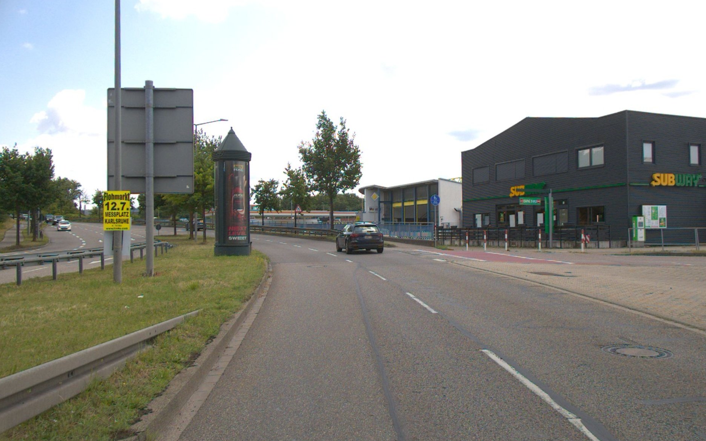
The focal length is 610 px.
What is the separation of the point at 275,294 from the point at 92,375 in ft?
28.8

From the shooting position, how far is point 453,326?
9.09m

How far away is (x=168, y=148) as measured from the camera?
18.4m

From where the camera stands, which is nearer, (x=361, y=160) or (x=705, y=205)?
(x=705, y=205)

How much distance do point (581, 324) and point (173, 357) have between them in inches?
231

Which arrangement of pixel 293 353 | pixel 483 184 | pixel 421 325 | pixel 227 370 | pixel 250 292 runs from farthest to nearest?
pixel 483 184 > pixel 250 292 > pixel 421 325 > pixel 293 353 > pixel 227 370

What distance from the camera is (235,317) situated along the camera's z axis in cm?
934

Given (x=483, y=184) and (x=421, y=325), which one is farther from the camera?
(x=483, y=184)

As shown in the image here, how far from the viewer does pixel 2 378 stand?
5.92 metres

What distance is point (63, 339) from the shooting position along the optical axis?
8.02 meters

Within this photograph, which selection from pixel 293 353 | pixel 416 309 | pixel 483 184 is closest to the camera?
pixel 293 353

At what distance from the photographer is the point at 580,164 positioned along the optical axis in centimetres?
3782

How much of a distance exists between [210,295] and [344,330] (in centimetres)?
418

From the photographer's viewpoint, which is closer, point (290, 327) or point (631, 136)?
point (290, 327)

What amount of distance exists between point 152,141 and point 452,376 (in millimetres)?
14186

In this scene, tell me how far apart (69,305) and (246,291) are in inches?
130

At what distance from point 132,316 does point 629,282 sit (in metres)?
11.5

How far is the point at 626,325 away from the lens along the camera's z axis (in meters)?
8.84

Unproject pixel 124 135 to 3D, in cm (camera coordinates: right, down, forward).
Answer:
(-681, -242, 1828)

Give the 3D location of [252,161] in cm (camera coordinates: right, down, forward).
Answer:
(-444, -248, 2693)

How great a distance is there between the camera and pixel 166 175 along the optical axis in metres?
18.4

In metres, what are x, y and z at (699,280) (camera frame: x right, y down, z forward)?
(8.97, 1.48, 15.68)

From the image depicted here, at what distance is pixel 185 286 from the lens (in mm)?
14321
